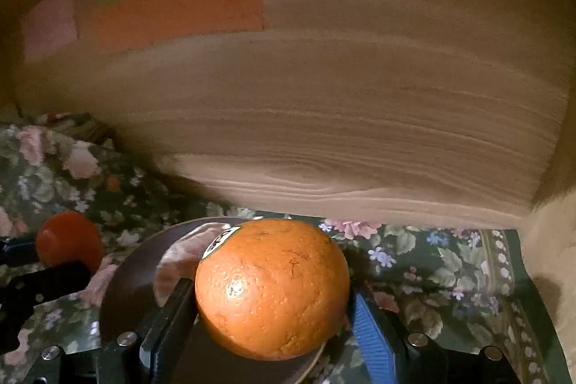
How wide is the small orange located at column 271, row 280 from the gripper's point of view in meters? Digits only.
0.060
Depth of the small orange located at column 271, row 280 from the viewer in meters? Digits only.
0.094
Tell me the distance from the viewpoint to the red fruit located at column 67, row 236. Answer in meters. Digits only.
0.134
So how far is the red fruit located at column 67, row 236 from the dark round plate located at column 214, row 383 in meters? Digits only.
0.138
